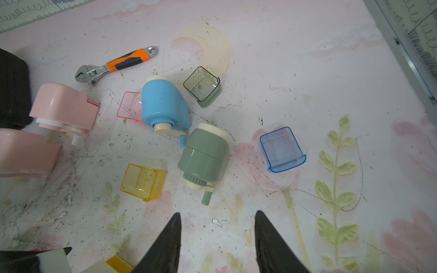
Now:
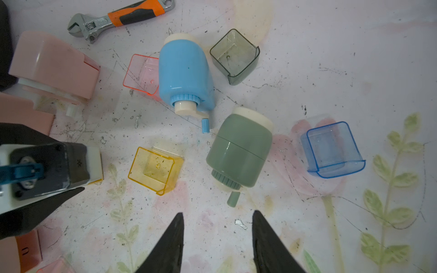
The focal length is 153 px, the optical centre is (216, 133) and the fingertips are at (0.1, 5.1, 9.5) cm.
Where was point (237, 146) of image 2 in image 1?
[200, 152]
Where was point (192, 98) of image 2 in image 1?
[166, 120]
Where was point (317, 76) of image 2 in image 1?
[268, 94]
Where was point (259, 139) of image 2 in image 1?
[216, 145]
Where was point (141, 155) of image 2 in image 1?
[130, 171]
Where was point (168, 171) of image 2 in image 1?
[153, 182]
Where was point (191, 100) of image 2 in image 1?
[166, 121]
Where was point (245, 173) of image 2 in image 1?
[207, 171]
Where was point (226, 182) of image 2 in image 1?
[195, 181]
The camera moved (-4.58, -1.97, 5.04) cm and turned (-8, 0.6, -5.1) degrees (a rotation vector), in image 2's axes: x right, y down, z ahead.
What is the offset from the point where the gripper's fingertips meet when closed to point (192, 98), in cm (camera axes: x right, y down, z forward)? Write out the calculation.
Match in image 1: (166, 120)
Lens distortion: small
With the camera's turn undone = (166, 120) rotated by (8, -0.6, 5.1) degrees = (165, 93)
Parallax in x = 165 − 192 = -27 px
Pixels from centre = 165 − 216 = -51 px
Depth = (focal length × move right − pixels from centre × move ahead) / parallax = (153 × (-4.58) − (-51) × 5.04) / (-27) = (-700.74 − (-257.04)) / (-27) = -443.7 / (-27) = 16.4 cm
Right of the camera ≈ -2.5 cm
Down from the camera ≈ -3.5 cm
From the fingertips = (right, down, depth) − fingertips = (-2.5, -3.5, 16.4) − (0.1, 5.1, 9.5) = (-2.6, -8.6, 6.9) cm
Between the fingers? no
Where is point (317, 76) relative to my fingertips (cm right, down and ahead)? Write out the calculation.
Match in image 1: (268, 94)
Lens distortion: small
With the camera's turn undone = (268, 94) rotated by (8, -0.6, 5.1) degrees = (273, 75)
Parallax in x = 273 − 317 = -44 px
Pixels from centre = 273 − 216 = 57 px
Depth = (focal length × move right − pixels from centre × move ahead) / parallax = (153 × (-4.58) − 57 × 5.04) / (-44) = (-700.74 − 287.28) / (-44) = -988.02 / (-44) = 22.5 cm
Right of the camera ≈ 14.9 cm
Down from the camera ≈ -7.9 cm
From the fingertips = (right, down, depth) − fingertips = (14.9, -7.9, 22.5) − (0.1, 5.1, 9.5) = (14.8, -13.0, 13.0) cm
Between the fingers? no
